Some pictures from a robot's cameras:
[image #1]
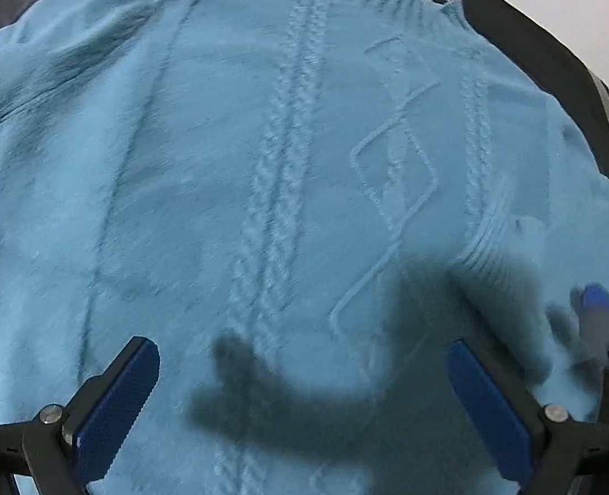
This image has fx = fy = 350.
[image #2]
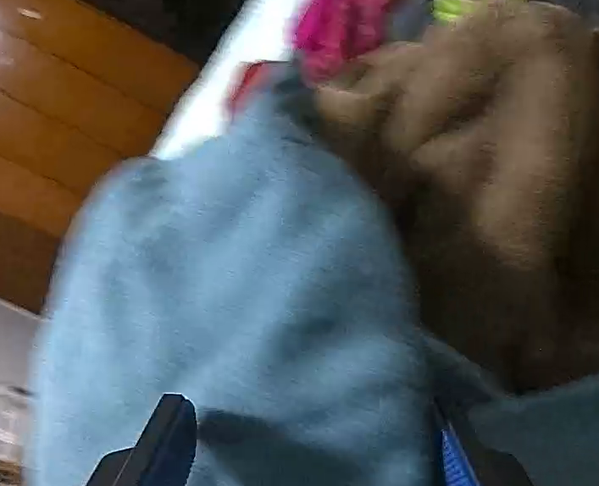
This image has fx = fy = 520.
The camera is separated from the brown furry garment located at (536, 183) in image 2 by 14.3cm.
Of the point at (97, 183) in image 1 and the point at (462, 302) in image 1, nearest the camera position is the point at (97, 183) in image 1.
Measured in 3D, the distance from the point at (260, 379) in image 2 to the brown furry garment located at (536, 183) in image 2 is 9.6cm.
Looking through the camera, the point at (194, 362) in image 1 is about 13.7cm away.
